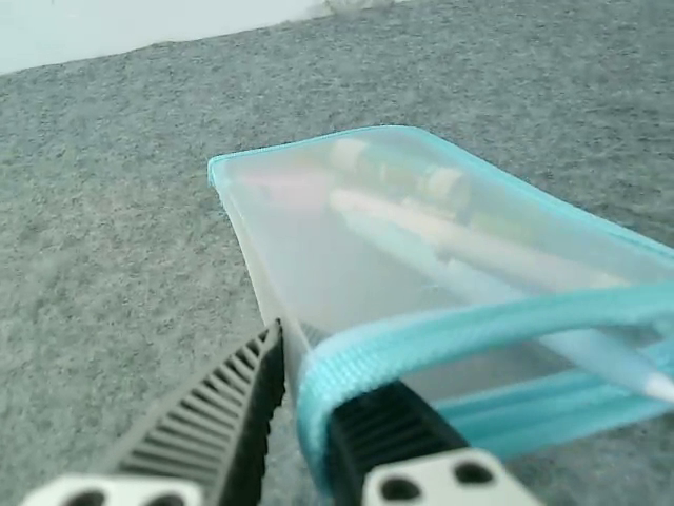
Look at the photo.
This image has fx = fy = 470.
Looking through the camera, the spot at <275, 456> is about 18.0 cm away.
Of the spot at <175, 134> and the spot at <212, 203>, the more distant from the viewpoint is the spot at <175, 134>.
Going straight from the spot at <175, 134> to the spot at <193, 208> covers 6.8 cm.
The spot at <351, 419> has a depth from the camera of 9.1 cm.
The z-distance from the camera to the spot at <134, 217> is 26.0 cm.
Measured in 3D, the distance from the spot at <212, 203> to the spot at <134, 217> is 4.3 cm.
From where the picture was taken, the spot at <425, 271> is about 20.1 cm away.
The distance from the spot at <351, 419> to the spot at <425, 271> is 11.9 cm.
